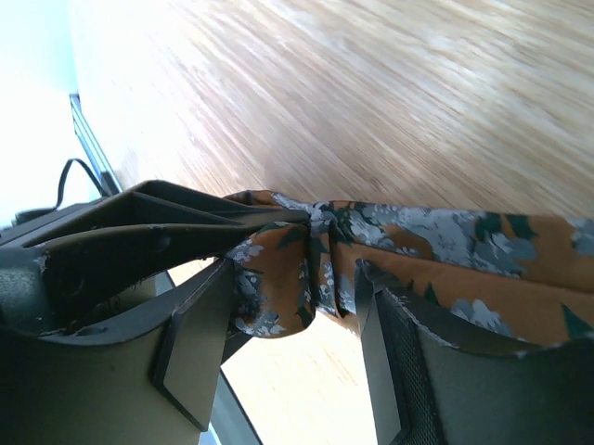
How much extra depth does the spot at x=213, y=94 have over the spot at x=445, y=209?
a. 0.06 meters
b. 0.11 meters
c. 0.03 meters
b
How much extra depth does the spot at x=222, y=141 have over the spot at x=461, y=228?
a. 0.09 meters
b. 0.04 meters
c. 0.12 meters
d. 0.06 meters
c
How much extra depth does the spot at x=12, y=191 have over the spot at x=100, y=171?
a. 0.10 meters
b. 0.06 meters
a
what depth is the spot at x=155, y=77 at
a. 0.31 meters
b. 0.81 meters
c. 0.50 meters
a
